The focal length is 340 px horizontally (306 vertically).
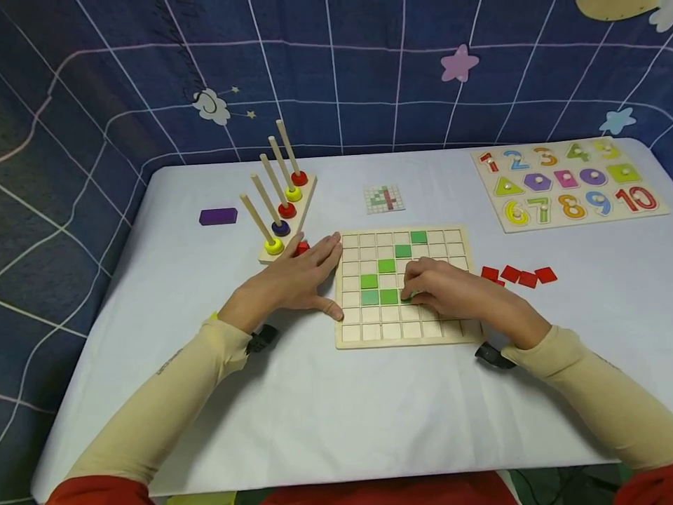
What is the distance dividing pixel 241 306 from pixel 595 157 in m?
0.707

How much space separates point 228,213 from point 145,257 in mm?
158

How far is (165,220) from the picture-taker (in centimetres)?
65.9

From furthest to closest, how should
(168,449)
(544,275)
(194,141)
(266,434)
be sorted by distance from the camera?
(194,141)
(544,275)
(266,434)
(168,449)

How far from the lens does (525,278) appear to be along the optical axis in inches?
19.77

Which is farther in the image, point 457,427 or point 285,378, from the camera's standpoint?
point 285,378

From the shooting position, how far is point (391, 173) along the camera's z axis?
0.669m

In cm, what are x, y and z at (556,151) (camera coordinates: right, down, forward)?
(44.2, -22.7, 63.4)

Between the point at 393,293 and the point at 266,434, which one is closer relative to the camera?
the point at 266,434

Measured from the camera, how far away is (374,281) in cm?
53.1

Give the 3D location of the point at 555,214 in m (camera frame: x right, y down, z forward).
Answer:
(0.384, -0.075, 0.553)

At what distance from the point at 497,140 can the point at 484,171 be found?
0.110 metres

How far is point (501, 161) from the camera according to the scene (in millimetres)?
634

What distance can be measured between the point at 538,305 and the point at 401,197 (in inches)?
12.20

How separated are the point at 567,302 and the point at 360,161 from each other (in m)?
0.478

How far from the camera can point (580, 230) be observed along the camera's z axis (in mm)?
532

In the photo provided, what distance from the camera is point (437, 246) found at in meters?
0.553

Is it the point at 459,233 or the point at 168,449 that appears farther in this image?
the point at 459,233

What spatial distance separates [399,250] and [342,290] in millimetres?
120

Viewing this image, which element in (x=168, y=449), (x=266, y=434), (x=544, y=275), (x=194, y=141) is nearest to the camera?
(x=168, y=449)

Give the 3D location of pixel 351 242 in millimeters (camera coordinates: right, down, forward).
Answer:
(26, -19, 584)

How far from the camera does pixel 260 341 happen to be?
1.512ft

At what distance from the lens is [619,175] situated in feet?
1.902
